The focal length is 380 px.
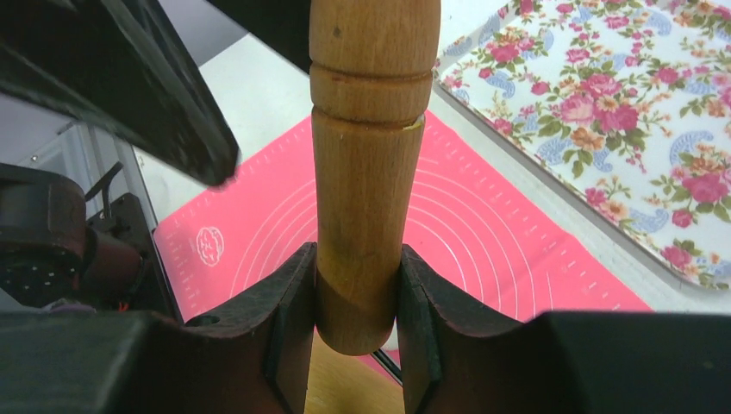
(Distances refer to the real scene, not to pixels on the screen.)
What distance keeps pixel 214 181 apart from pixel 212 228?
1.072ft

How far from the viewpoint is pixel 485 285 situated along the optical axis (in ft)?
0.929

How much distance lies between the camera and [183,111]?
69 mm

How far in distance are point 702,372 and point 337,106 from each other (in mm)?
72

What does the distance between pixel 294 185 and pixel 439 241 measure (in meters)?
0.155

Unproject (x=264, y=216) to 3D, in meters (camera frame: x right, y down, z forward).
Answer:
(-0.097, 0.010, 0.368)

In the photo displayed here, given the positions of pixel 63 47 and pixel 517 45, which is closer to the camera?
pixel 63 47

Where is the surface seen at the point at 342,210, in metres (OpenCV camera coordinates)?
(-0.005, 0.001, 0.099)

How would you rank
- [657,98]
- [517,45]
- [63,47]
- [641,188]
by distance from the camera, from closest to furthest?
[63,47], [641,188], [657,98], [517,45]

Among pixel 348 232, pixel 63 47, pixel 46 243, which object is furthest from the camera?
pixel 46 243

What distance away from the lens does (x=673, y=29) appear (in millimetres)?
333

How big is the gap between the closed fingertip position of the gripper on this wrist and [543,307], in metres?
0.185

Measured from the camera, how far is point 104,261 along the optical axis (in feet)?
1.062

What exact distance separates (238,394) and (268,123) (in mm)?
396

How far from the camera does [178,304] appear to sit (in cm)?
34.9

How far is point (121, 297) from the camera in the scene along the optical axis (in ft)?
1.143

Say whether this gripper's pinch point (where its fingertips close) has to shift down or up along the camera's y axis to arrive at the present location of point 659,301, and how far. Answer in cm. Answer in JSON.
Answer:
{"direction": "down", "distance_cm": 4.6}

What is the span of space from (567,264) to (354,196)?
23.9 cm

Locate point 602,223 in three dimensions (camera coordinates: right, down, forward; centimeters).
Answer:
(18.1, 1.3, 28.0)

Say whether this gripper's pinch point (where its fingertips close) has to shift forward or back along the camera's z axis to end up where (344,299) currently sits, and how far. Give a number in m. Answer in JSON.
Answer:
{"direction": "back", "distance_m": 0.034}

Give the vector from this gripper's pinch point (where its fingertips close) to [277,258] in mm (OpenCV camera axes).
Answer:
(-75, 29, 193)

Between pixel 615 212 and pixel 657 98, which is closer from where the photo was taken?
pixel 615 212

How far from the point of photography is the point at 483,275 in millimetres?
287

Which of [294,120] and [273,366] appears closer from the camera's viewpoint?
[273,366]

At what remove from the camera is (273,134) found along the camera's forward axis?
1.354 ft

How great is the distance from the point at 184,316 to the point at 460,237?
257 mm

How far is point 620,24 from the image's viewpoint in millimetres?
351
